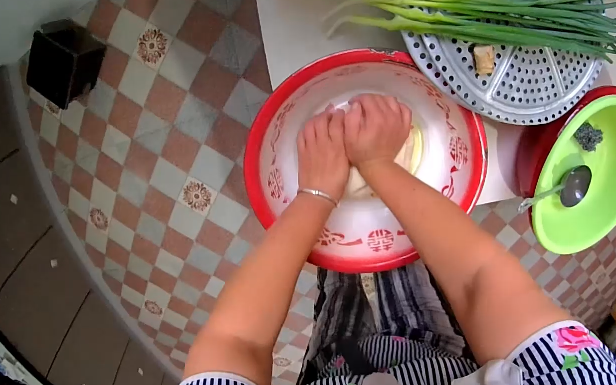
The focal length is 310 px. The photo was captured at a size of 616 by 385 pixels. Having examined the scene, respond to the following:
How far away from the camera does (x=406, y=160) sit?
0.470 m

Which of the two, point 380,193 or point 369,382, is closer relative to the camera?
point 369,382

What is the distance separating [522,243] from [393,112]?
1.282 m

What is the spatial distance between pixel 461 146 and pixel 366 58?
215 millimetres

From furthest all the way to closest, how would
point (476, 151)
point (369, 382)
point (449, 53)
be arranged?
point (476, 151)
point (449, 53)
point (369, 382)

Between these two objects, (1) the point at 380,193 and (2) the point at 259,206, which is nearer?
(1) the point at 380,193

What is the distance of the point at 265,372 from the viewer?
0.288 m

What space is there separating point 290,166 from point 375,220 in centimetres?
18.9

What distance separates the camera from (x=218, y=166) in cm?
109.8

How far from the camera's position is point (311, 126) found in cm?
45.1

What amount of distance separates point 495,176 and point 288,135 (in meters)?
0.412

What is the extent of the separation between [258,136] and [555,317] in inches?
15.86

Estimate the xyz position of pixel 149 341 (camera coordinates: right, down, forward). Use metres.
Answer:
(-1.014, 0.892, 1.550)

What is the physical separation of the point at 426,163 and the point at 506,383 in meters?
0.403

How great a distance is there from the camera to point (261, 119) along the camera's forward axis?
38.9 centimetres

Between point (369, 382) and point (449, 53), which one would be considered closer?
point (369, 382)

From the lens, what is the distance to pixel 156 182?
1.132 m

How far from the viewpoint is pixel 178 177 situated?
112.0cm

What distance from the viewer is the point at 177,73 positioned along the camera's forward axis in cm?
94.7

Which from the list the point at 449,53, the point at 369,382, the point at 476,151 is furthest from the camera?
the point at 476,151

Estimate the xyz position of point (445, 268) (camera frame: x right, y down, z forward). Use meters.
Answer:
(0.149, 0.085, 0.306)

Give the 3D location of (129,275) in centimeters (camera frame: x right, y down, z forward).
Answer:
(-94.5, 41.6, 135.9)

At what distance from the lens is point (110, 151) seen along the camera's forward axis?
108.4cm
